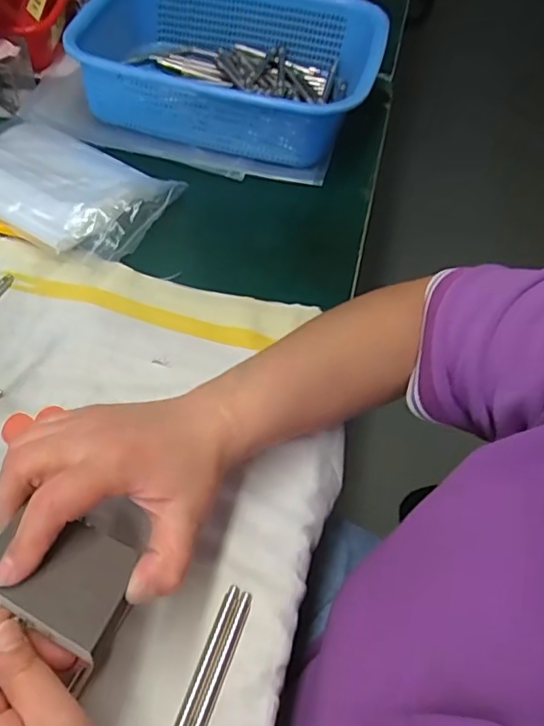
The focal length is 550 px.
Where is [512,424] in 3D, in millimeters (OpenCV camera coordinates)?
(115, 35, 310)

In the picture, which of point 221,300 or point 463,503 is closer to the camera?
point 463,503

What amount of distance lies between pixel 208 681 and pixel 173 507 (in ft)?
0.37

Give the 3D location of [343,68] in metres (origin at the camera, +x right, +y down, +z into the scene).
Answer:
(0.060, -0.300, 0.627)

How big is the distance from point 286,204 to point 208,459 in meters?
0.33

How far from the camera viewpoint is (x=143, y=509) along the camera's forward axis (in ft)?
0.86

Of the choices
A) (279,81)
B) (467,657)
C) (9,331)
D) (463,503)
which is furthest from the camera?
(279,81)

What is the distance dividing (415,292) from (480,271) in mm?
43

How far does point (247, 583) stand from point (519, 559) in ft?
0.47

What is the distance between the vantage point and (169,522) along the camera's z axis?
10.06 inches

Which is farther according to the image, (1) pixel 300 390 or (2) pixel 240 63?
(2) pixel 240 63

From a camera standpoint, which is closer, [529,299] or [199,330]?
[529,299]

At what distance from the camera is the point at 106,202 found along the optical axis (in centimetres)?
45.3

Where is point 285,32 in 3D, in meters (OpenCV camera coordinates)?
(0.001, -0.345, 0.630)

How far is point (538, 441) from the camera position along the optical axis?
0.935ft

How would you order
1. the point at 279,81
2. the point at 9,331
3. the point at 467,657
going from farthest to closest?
the point at 279,81, the point at 9,331, the point at 467,657

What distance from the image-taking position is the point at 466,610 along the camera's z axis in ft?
0.89

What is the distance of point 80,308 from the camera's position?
16.77 inches

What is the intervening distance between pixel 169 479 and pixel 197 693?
0.13 meters

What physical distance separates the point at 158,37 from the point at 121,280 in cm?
35.3

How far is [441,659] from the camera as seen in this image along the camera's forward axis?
262 mm

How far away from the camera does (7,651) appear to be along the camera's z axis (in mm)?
222

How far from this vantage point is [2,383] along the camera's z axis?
0.38 metres
